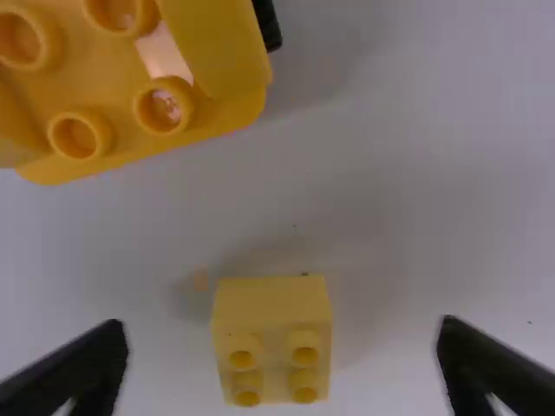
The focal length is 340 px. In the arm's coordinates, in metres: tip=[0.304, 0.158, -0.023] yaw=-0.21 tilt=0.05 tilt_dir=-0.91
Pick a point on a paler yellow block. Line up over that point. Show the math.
Paler yellow block: pixel (270, 321)
Where the gripper would land: (281, 336)
Error right in the image ≈ -0.002 m
Error up in the image ≈ 0.014 m
Image right, in the arm's axes = (cos(yaw), sin(yaw)) = (cos(-0.21), sin(-0.21)) = (0.978, -0.208)
Image up, in the arm's axes = (-sin(yaw), cos(yaw)) = (0.208, 0.978)
Move = error right × image right + error up × image up = -0.002 × (0.978, -0.208) + 0.014 × (0.208, 0.978) = (0.001, 0.014) m
Target = tip + move = (0.304, 0.158) + (0.001, 0.014) = (0.305, 0.172) m
Distance to move = √(0.001² + 0.014²) = 0.014 m
Lined up already (within 0.02 m)? 0.014 < 0.02, so yes
